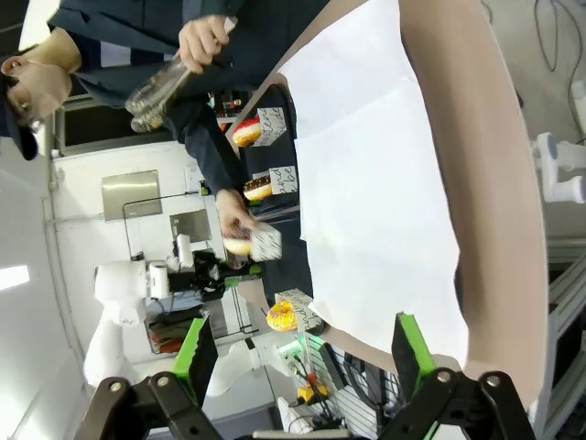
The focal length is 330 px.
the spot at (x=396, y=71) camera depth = 33.8 centimeters
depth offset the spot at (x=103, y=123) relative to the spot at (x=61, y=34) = 330.2 centimeters
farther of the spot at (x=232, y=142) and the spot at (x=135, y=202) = the spot at (x=135, y=202)
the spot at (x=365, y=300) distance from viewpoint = 46.2 centimeters
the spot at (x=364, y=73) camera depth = 38.8 centimeters
